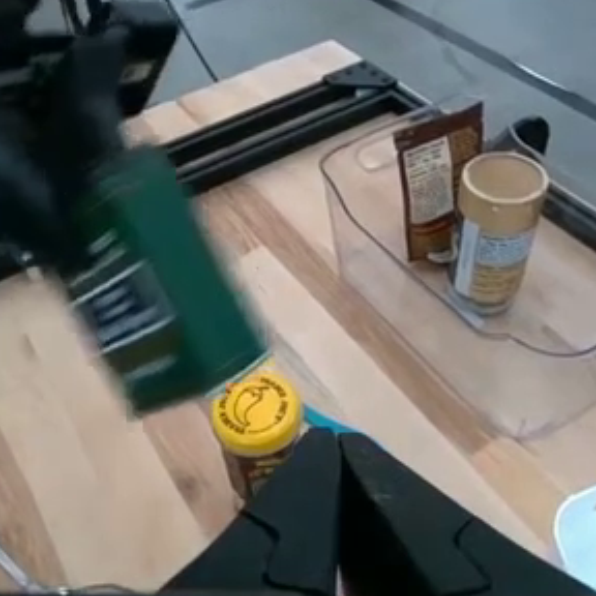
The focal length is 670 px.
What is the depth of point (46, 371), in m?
0.539
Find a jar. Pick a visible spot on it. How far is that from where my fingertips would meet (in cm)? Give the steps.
Where the fingertips would meet: pixel (342, 460), depth ~ 10.9 cm
Jar: pixel (259, 406), depth ~ 36.5 cm
Forward = object depth - fingertip depth = 36.5 - 10.9 = 25.6 cm
Right of the fingertips ~ -2.0 cm
Down from the fingertips ~ 1.5 cm
Straight-line distance = sqrt(forward**2 + right**2 + down**2) = sqrt(25.6**2 + (-2.0)**2 + 1.5**2) = 25.7 cm
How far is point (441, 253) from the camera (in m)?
0.562
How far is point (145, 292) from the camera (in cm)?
21.9
